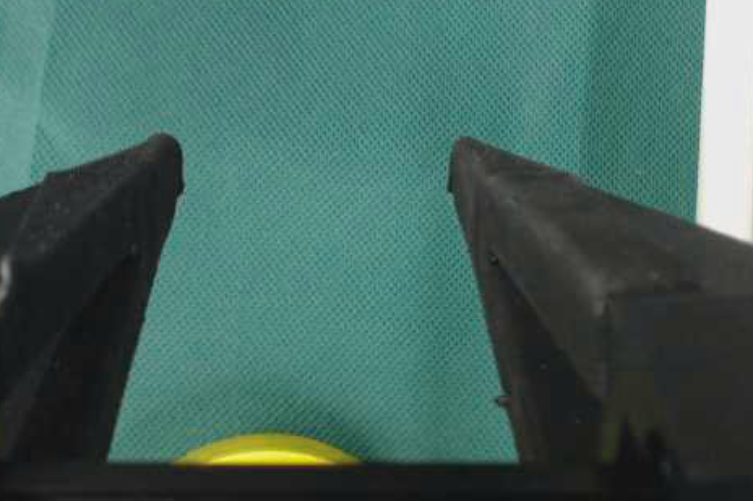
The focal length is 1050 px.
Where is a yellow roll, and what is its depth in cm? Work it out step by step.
Pixel: (265, 449)
Edge pixels: (190, 449), (341, 449)
Size in pixels = 341 − 190 = 151 px
Actual size ≈ 3.3 cm
Distance from the camera = focal length × actual size / size in pixels = 1050 × 3.3 / 151 = 22.9 cm
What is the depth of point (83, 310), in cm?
12.7
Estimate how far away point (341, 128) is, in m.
0.24
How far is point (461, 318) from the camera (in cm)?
24.0
